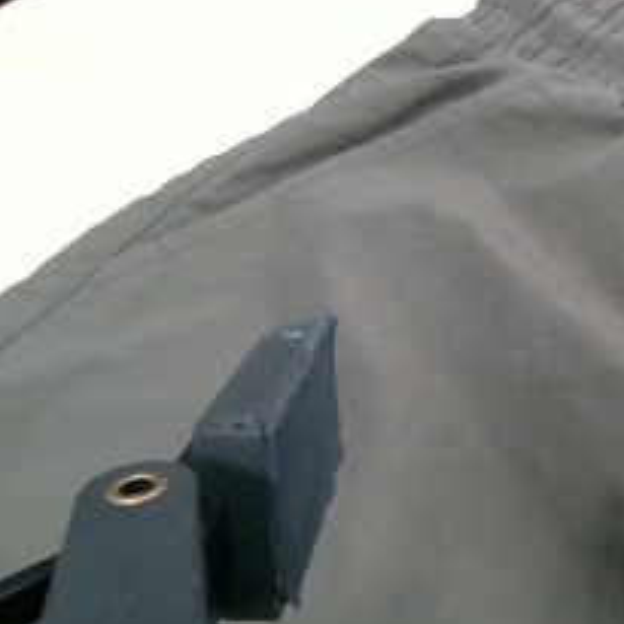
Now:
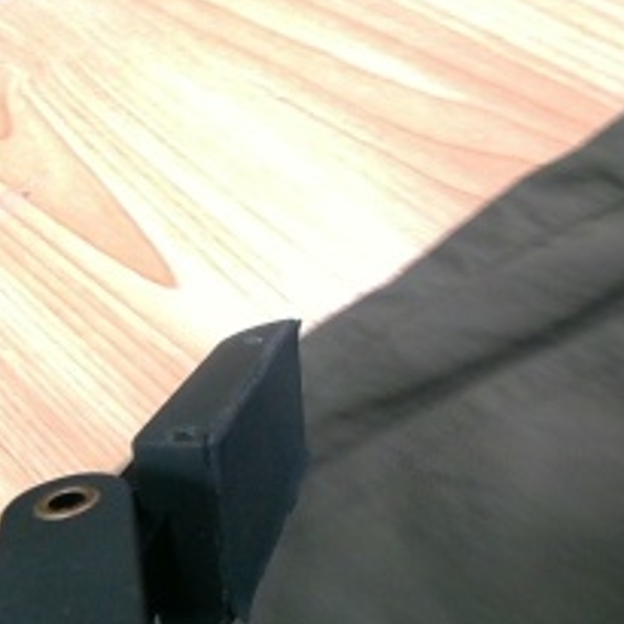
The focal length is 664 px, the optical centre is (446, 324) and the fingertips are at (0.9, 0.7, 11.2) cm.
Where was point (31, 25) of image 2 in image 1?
[51, 13]
